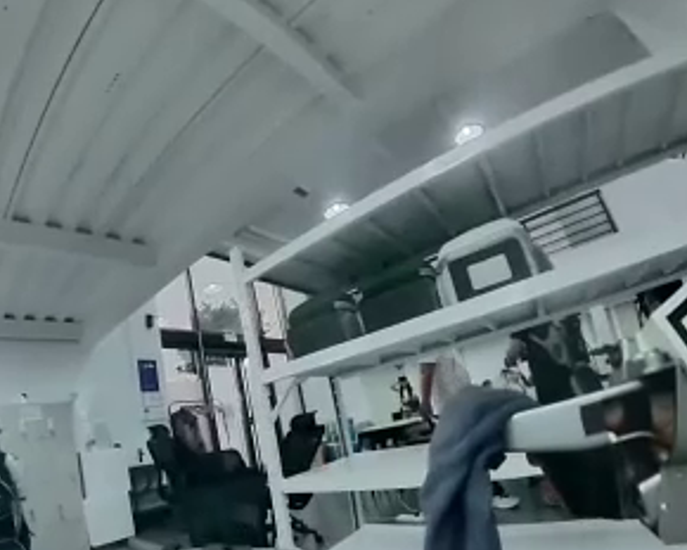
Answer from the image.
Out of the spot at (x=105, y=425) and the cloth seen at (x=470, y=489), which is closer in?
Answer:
the cloth seen at (x=470, y=489)
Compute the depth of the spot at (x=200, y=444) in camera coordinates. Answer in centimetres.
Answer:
438.8 cm
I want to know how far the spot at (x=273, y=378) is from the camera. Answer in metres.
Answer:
1.307 m
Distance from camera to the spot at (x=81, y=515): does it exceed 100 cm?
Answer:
yes
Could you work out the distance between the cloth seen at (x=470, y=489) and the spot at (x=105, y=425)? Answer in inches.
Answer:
164.0 in
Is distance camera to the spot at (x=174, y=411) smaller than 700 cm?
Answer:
yes
